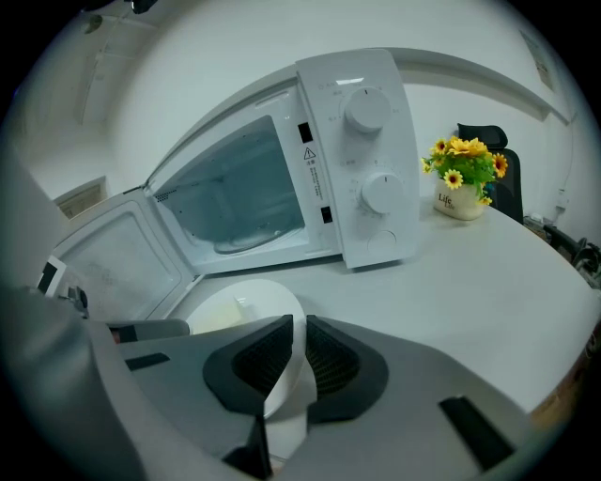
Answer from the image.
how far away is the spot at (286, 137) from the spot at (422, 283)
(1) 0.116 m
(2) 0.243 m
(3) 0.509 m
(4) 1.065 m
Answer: (2) 0.243 m
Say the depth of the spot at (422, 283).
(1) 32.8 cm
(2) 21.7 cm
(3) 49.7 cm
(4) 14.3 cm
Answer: (4) 14.3 cm
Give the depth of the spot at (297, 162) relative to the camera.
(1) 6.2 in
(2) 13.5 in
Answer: (1) 6.2 in
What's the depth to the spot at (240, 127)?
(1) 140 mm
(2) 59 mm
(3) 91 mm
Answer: (1) 140 mm
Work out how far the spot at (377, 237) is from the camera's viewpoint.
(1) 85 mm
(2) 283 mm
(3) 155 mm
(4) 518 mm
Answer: (3) 155 mm
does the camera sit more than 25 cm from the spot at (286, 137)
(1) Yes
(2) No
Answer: (2) No
